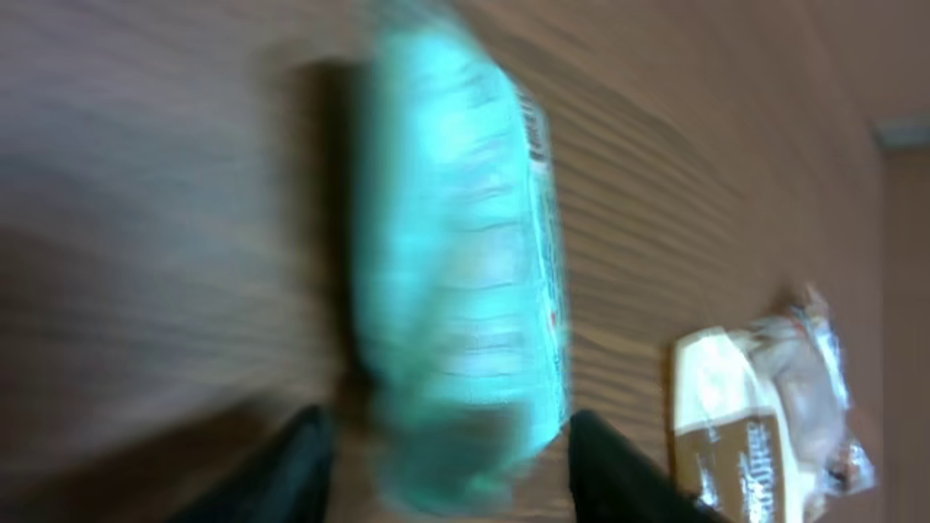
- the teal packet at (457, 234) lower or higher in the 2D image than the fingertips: higher
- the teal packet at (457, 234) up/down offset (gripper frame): up 1.3 inches
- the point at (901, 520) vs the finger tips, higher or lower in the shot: lower
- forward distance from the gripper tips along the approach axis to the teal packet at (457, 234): 1.1 inches
